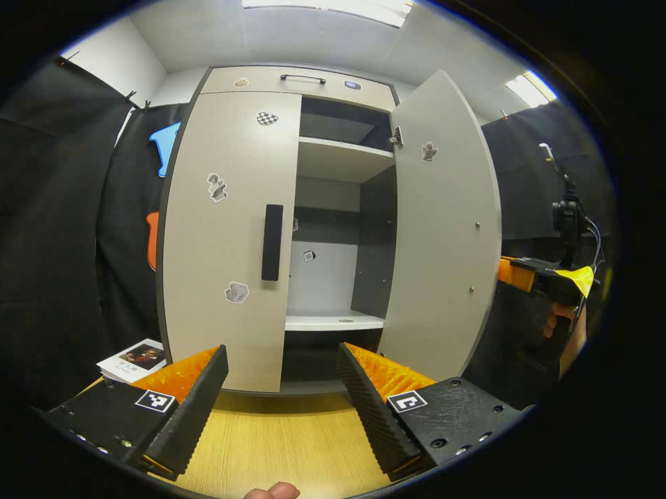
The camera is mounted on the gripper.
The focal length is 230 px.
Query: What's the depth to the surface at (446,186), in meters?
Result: 0.326 m
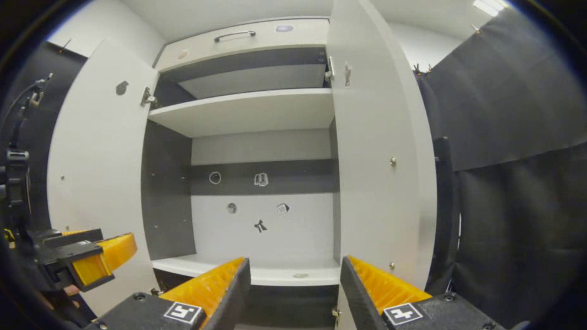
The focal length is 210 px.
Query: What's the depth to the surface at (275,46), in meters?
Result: 0.396 m
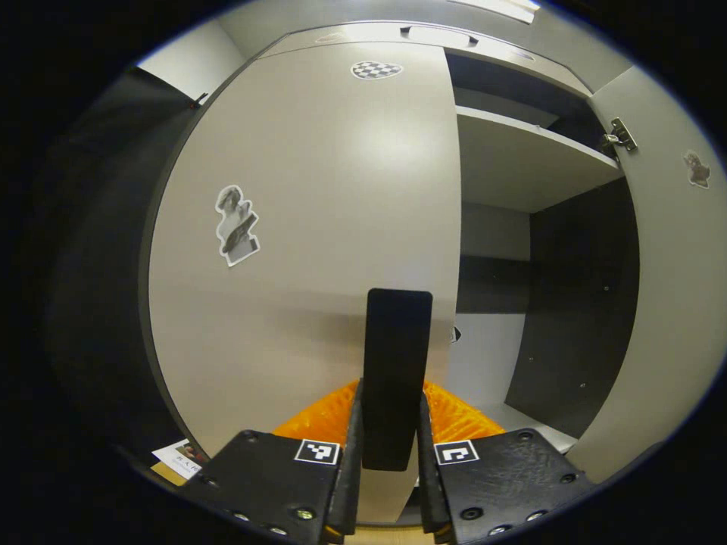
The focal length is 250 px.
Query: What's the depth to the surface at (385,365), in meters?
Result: 0.105 m
